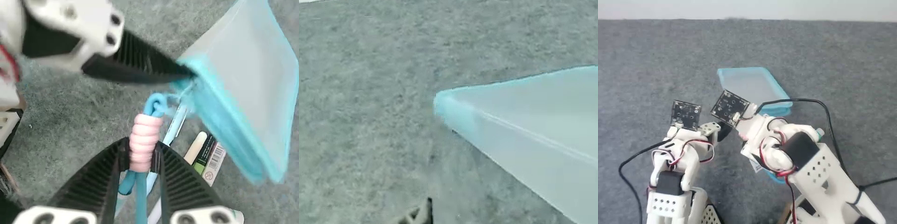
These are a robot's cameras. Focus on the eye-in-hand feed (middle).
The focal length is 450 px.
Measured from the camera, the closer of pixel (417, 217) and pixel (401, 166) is pixel (417, 217).
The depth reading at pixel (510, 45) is 325 mm.
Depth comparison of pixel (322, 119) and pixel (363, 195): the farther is pixel (322, 119).
